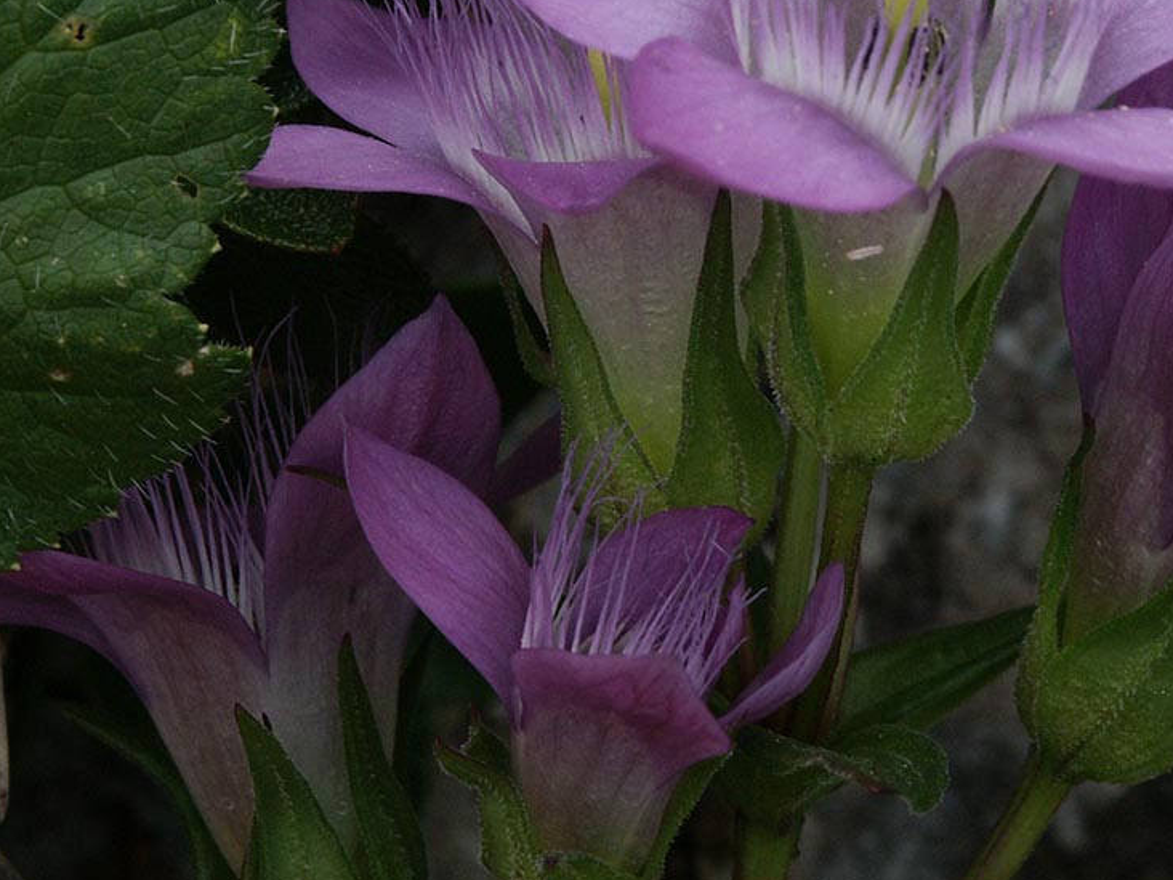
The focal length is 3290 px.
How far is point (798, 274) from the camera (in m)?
0.113
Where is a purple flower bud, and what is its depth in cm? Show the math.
Pixel: (260, 574)
Edges: (140, 690), (479, 367)
Span in the image = √((479 - 140)² + (690 - 367)²) = 468 px
True span ≈ 1.8 cm
Distance from the camera = focal length × true span / span in the image = 3290 × 1.8 / 468 = 12.7 cm
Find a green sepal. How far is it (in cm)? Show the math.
Pixel: (725, 396)
Edges: (720, 191), (731, 507)
Span in the image = √((731 - 720)² + (507 - 191)²) = 316 px
True span ≈ 1.1 cm
Distance from the camera = focal length × true span / span in the image = 3290 × 1.1 / 316 = 11.5 cm
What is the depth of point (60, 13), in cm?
11.2
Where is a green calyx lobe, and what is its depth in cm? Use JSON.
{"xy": [1148, 662], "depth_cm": 11.8}
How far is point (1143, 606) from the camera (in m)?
0.117
